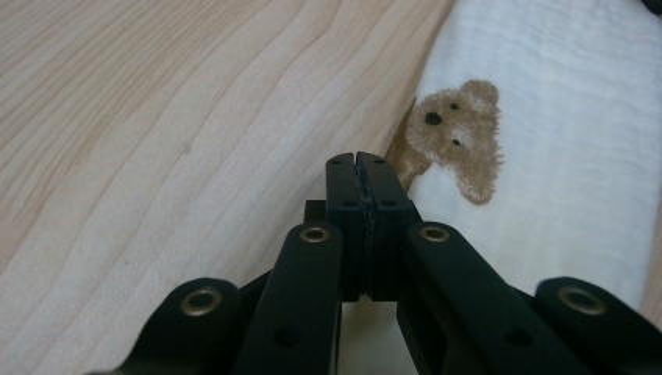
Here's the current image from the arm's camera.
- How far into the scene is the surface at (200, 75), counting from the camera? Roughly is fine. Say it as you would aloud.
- Thirteen centimetres.
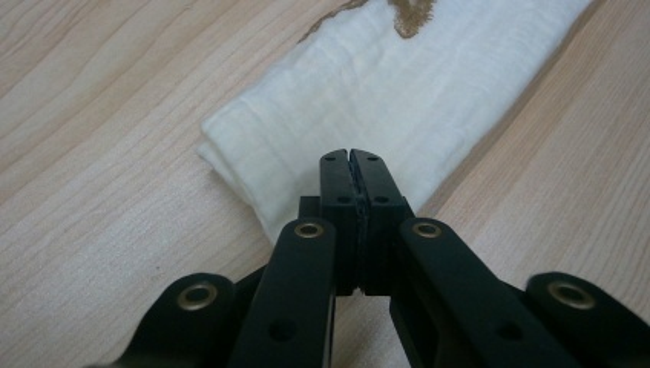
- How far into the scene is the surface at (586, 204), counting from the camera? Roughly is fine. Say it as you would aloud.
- Thirteen centimetres.
